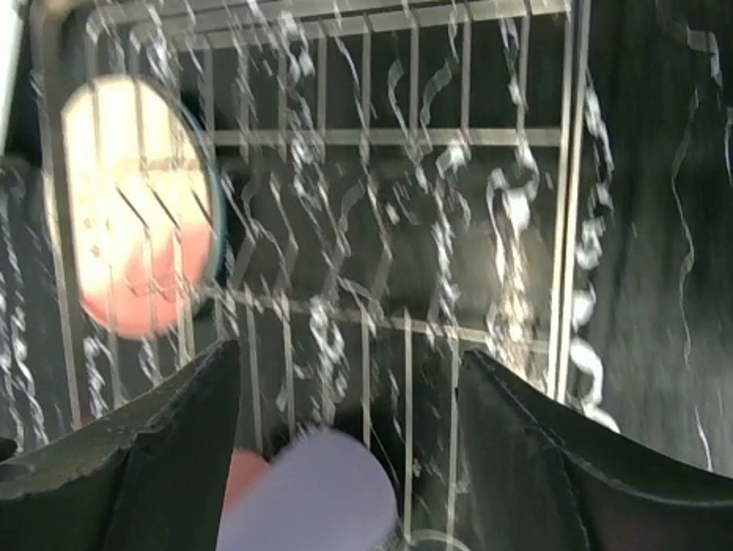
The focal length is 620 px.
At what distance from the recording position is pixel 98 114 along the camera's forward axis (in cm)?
50.3

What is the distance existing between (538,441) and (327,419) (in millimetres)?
362

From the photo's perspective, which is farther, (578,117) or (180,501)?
(578,117)

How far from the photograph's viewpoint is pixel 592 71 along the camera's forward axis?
1.020 feet

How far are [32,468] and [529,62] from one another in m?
0.31

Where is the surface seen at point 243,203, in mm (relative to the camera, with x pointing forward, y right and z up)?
(454, -91, 53)

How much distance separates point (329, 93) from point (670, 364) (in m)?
0.26

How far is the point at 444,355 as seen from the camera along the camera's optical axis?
0.38 metres

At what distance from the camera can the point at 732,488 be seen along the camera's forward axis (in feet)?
0.23

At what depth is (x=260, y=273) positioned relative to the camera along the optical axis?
0.45m

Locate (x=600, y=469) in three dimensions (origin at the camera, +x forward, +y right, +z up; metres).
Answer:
(0.076, 0.029, -0.024)

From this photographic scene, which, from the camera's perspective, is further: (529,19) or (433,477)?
(433,477)

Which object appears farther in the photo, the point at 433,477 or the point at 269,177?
the point at 269,177

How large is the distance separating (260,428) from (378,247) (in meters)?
0.18

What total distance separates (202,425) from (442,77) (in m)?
0.29

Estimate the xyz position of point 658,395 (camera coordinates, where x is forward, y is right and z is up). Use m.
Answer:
(0.315, 0.148, -0.061)

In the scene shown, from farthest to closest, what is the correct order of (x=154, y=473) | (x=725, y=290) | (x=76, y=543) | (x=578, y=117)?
1. (x=578, y=117)
2. (x=725, y=290)
3. (x=154, y=473)
4. (x=76, y=543)

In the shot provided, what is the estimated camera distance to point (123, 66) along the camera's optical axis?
0.51 meters

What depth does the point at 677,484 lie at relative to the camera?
7.0 cm

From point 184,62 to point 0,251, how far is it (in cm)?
35.7

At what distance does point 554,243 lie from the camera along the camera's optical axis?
33.3 centimetres

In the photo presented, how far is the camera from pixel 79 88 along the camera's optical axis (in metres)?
0.55

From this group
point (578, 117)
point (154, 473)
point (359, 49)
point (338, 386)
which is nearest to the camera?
point (154, 473)
